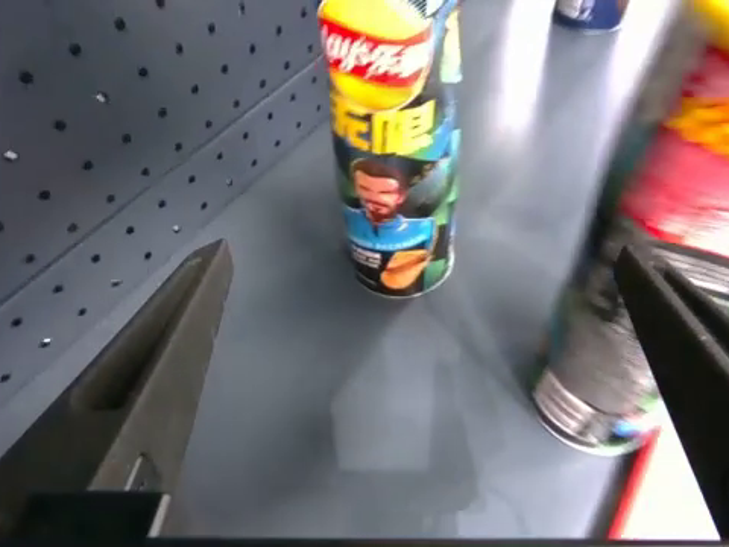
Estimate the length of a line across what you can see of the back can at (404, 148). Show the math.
Physical size ≈ 5.7 cm
Edges: (334, 150), (458, 147)
Size in pixels = √((458 − 334)² + (150 − 147)²) = 124 px
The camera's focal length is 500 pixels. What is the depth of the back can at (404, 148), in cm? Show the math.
Depth = focal length × physical size / size in pixels = 500 × 5.7 / 124 = 23.0 cm
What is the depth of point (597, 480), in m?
0.219
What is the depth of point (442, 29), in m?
0.178
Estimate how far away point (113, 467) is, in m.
0.070
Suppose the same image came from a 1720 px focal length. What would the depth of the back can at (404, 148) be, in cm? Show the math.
Depth = focal length × physical size / size in pixels = 1720 × 5.7 / 124 = 79.1 cm
